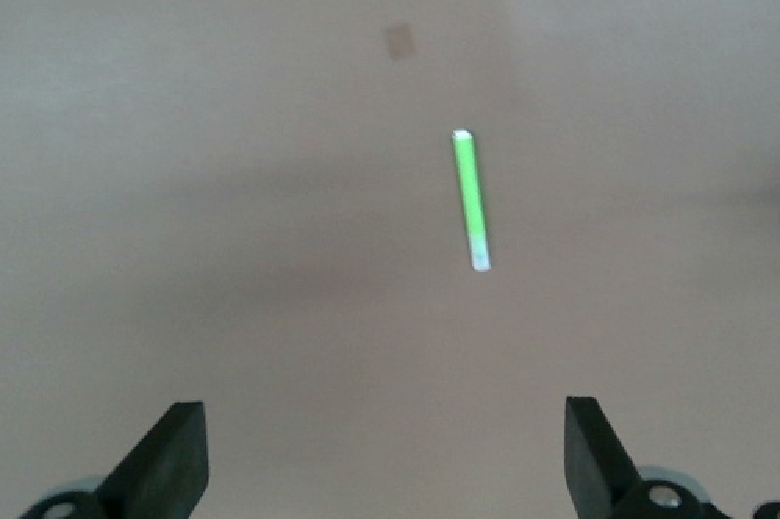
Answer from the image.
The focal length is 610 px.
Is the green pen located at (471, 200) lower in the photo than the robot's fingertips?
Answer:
no
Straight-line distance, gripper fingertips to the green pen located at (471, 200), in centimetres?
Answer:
40.9 cm
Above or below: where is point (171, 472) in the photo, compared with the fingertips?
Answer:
below
